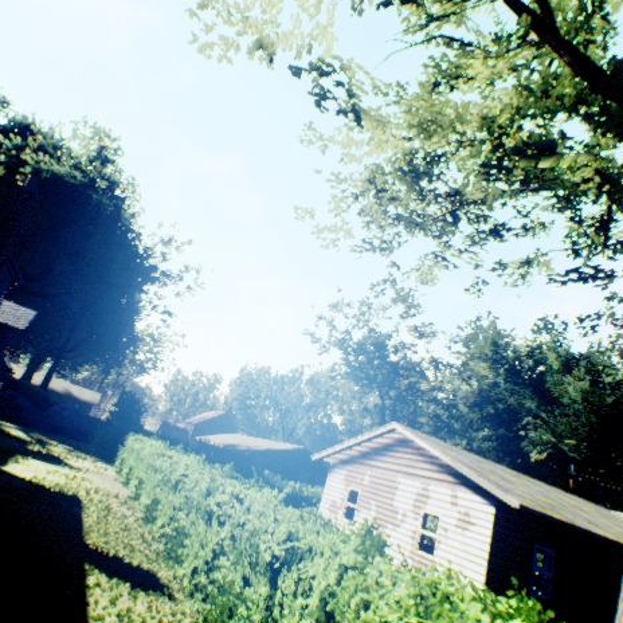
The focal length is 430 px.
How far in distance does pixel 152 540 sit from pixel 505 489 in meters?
11.3

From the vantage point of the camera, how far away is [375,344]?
45.1 meters

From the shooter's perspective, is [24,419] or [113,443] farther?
[24,419]

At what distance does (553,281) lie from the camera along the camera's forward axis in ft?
31.2

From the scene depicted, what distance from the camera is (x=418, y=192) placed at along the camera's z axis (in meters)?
9.04

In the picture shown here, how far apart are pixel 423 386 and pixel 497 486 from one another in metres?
35.3

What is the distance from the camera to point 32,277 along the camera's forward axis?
47353mm

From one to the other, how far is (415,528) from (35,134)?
51655 mm

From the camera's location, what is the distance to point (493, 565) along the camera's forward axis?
14109 millimetres

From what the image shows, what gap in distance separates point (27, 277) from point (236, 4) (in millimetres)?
55007

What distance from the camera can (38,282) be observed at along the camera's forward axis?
166 ft

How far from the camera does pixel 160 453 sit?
15919 mm

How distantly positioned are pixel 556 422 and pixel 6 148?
7592cm

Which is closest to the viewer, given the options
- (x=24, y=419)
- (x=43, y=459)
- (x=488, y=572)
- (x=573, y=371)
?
(x=488, y=572)

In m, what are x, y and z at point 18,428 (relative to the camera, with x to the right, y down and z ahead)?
(-18.03, 7.22, 24.28)

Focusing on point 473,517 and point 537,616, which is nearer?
point 537,616

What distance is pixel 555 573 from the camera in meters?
15.4

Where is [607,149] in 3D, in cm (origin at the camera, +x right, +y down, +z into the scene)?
(451, -248, 729)

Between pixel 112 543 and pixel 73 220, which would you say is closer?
pixel 112 543

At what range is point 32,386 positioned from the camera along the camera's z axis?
36.9 m

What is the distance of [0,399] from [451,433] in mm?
63977

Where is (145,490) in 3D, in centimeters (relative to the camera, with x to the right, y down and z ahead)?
(-625, 673, 1524)

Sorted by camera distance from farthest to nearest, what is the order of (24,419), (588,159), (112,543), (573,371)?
1. (573,371)
2. (24,419)
3. (112,543)
4. (588,159)
